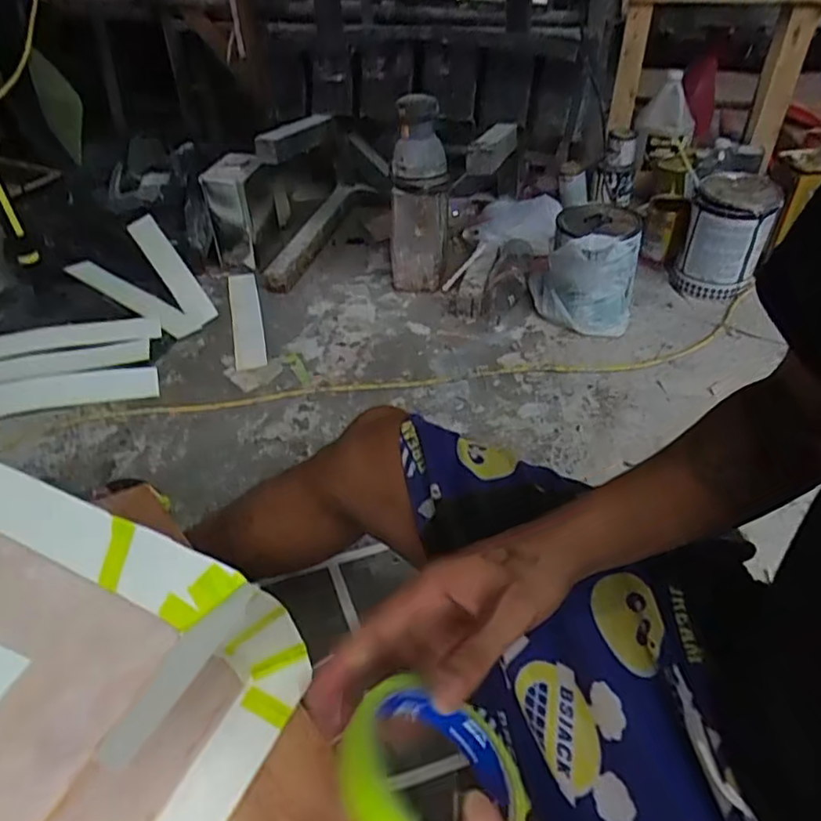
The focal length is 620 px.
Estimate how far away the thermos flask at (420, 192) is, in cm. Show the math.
Endpoints: (420, 94), (420, 292)
Real size ≈ 41.8 cm
Apparent size = 292 - 94 = 198 px
Distance = focal length × real size / apparent size = 620 × 41.8 / 198 = 130.9 cm
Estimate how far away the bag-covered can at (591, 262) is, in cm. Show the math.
Endpoints: (587, 203), (587, 336)
Real size ≈ 26.9 cm
Apparent size = 336 - 203 = 133 px
Distance = focal length × real size / apparent size = 620 × 26.9 / 133 = 125.4 cm
